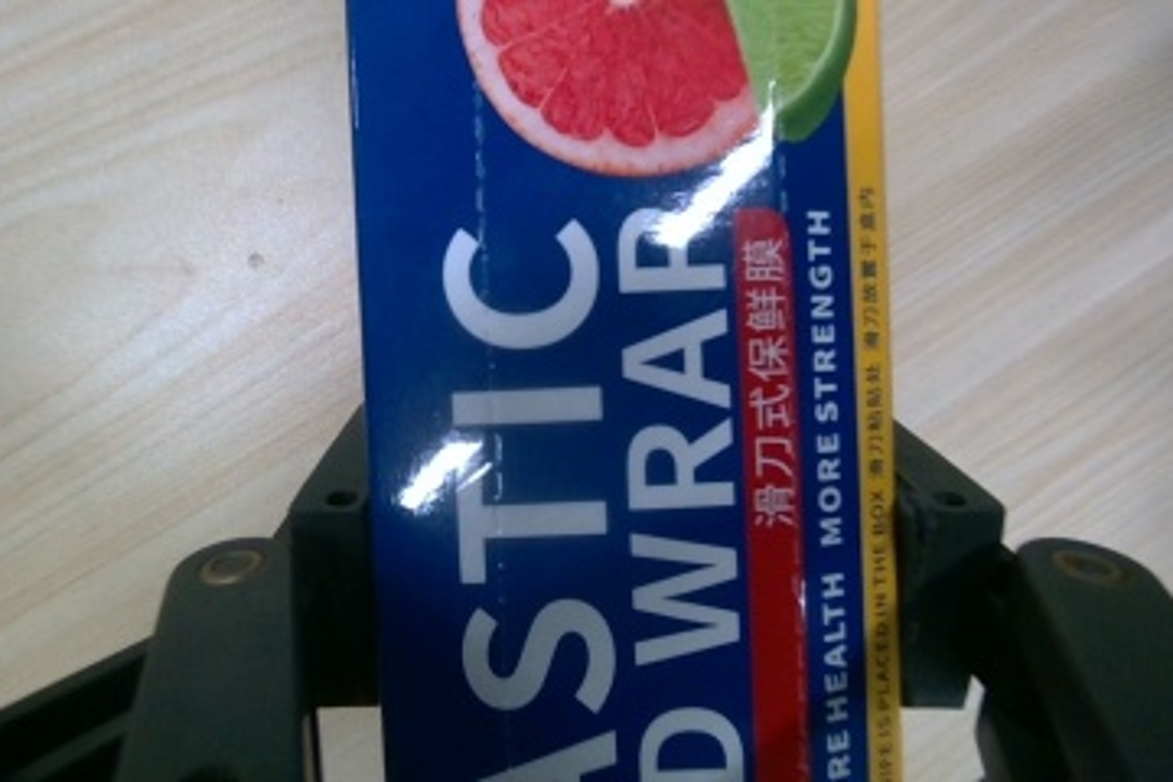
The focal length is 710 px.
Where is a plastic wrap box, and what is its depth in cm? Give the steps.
Location: (617, 392)
Edges: (367, 403), (891, 378)
Apparent span = √((891 - 367)² + (403 - 378)²) = 525 px
Real span ≈ 5.2 cm
Distance = focal length · real span / apparent span = 710 · 5.2 / 525 = 7.0 cm
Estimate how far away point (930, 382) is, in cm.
20.0
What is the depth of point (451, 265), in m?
0.068
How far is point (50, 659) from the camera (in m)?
0.160
